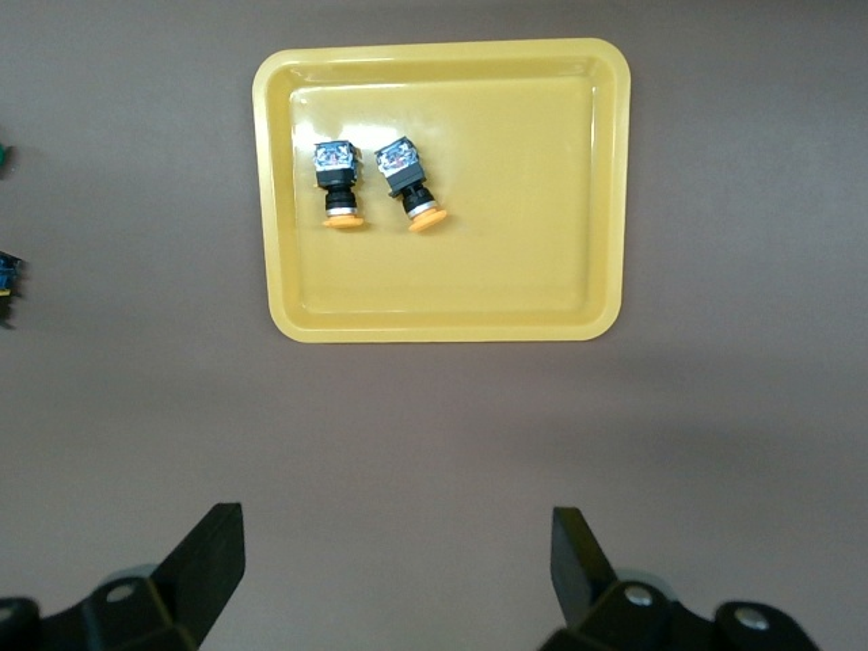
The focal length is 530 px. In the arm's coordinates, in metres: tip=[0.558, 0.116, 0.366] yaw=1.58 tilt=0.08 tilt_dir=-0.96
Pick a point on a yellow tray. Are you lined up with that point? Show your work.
Yellow tray: pixel (543, 202)
Where the gripper would land: (447, 330)
Error right in the picture ≈ 0.092 m
Error up in the picture ≈ 0.120 m
Picture right, in the arm's axes = (cos(yaw), sin(yaw)) = (cos(1.58), sin(1.58)) = (-0.009, 1.000)
Picture up, in the arm's axes = (-sin(yaw), cos(yaw)) = (-1.000, -0.009)
Move = error right × picture right + error up × picture up = 0.092 × (-0.009, 1.000) + 0.120 × (-1.000, -0.009) = (-0.121, 0.091) m
Goal = tip + move = (0.558, 0.116) + (-0.121, 0.091) = (0.437, 0.207) m
Length of the move = √((-0.121)² + 0.091²) = 0.151 m
Lined up (within 0.02 m)? 0.151 ≥ 0.02, so no
